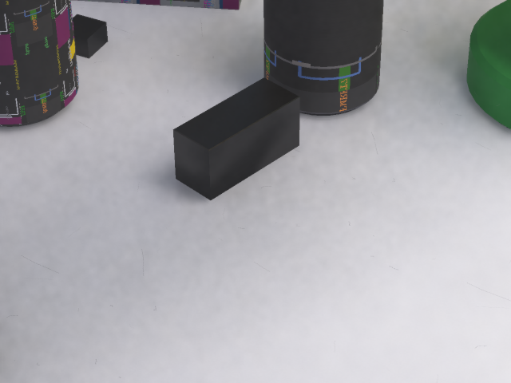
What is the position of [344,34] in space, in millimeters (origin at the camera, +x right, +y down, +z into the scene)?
(53, -94, 885)

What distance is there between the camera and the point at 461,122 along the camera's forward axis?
917mm

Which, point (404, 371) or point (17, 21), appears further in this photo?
point (17, 21)

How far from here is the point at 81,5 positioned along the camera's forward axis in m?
1.03

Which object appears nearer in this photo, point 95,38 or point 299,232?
point 299,232

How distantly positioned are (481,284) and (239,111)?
0.18 metres

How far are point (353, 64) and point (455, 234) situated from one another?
0.439 feet

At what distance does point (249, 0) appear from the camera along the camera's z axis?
1.03 metres

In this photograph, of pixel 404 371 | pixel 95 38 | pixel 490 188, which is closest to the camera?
pixel 404 371

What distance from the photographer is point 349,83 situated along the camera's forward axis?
90.8cm

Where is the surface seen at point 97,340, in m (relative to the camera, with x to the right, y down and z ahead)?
(-0.082, 0.078, 0.767)

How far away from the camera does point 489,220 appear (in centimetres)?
84.1

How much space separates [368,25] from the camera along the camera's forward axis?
892 mm

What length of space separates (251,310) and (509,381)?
140 mm

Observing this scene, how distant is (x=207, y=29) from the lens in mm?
1006

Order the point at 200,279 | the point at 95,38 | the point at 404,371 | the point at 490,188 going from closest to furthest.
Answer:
the point at 404,371 → the point at 200,279 → the point at 490,188 → the point at 95,38

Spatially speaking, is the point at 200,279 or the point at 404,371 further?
the point at 200,279

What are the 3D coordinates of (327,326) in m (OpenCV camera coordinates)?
(0.038, 0.071, 0.774)

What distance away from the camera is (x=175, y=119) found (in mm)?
923

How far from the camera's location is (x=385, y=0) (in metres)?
1.03

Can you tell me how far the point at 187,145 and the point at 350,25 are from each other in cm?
12.6

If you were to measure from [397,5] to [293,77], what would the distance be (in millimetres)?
154

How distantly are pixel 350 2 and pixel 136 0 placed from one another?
212 mm
